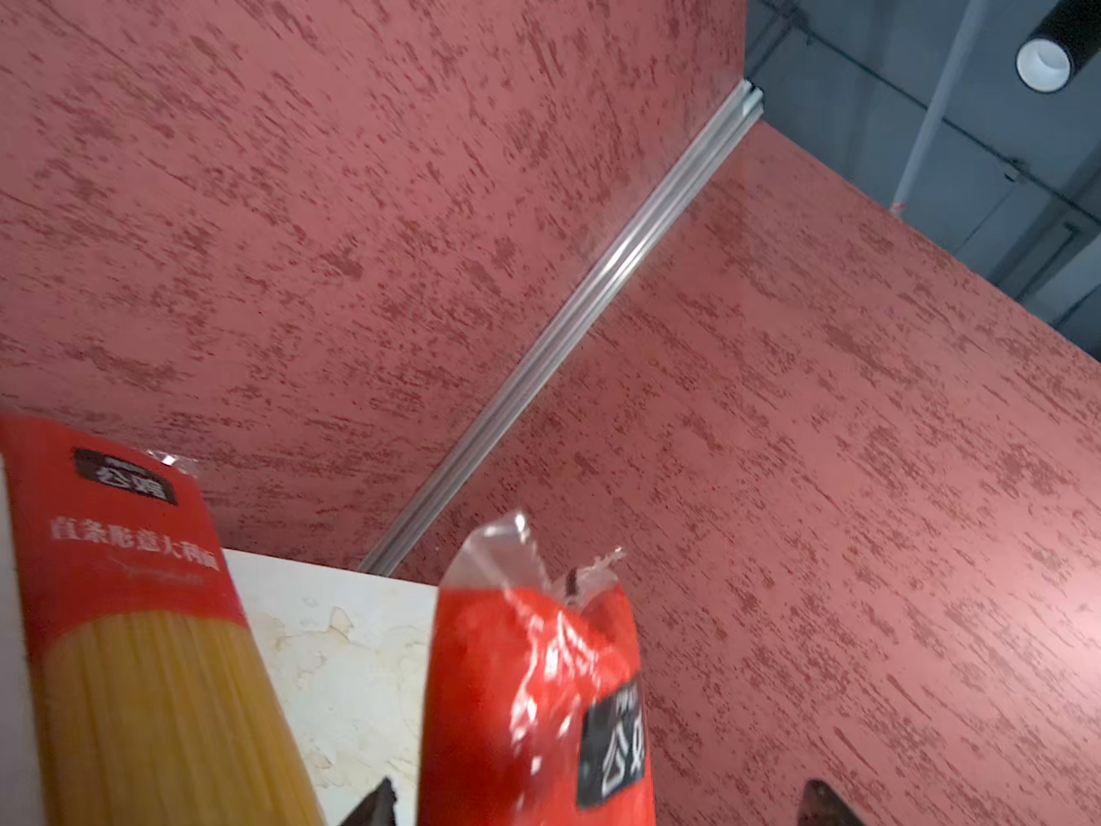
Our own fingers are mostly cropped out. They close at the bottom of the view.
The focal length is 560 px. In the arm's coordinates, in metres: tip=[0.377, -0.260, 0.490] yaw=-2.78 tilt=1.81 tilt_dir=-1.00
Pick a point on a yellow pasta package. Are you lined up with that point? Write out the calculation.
Yellow pasta package: at (180, 797)
Spot straight below the gripper: (598, 811)
Offset right in the image ≈ -0.066 m
Offset up in the image ≈ 0.066 m
Image right, in the arm's axes = (cos(yaw), sin(yaw)) = (cos(-2.78), sin(-2.78)) = (-0.935, -0.354)
Image up, in the arm's axes = (-sin(yaw), cos(yaw)) = (0.354, -0.935)
Move = offset right × image right + offset up × image up = -0.066 × (-0.935, -0.354) + 0.066 × (0.354, -0.935) = (0.085, -0.038) m
Target = tip + move = (0.377, -0.260) + (0.085, -0.038) = (0.462, -0.298) m
Length of the move = √(0.085² + (-0.038)²) = 0.093 m
Lined up (within 0.02 m)? 0.093 ≥ 0.02, so no
